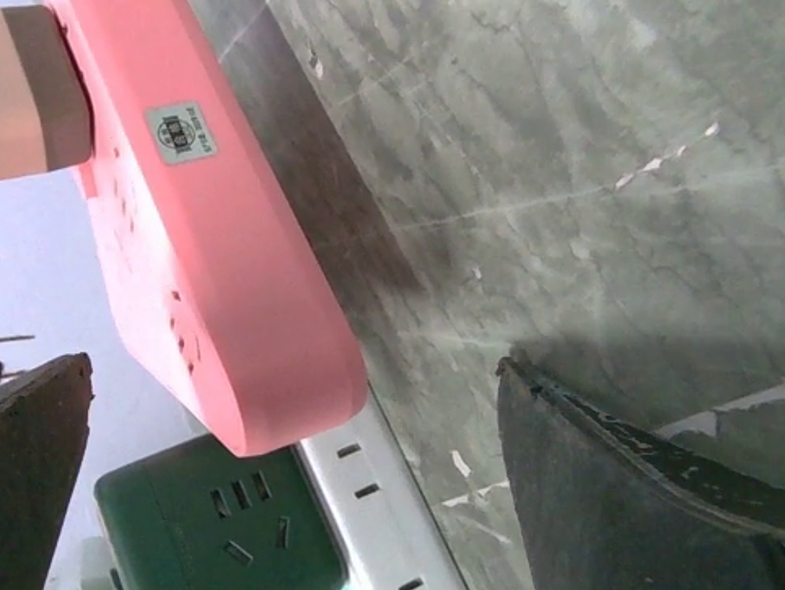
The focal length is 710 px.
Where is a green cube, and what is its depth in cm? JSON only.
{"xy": [214, 522], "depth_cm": 19.0}
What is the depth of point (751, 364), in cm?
9.8
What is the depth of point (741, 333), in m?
0.098
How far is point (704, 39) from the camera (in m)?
0.090
